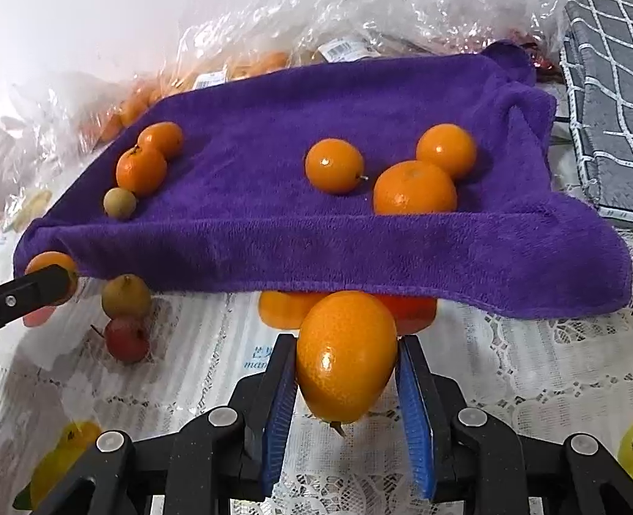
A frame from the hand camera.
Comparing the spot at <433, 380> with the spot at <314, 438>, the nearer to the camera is the spot at <433, 380>.
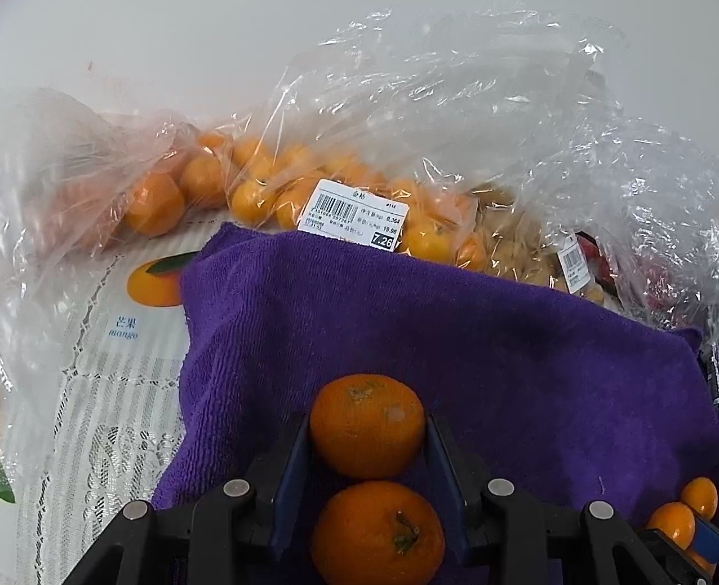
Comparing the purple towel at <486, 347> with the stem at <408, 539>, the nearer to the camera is the stem.
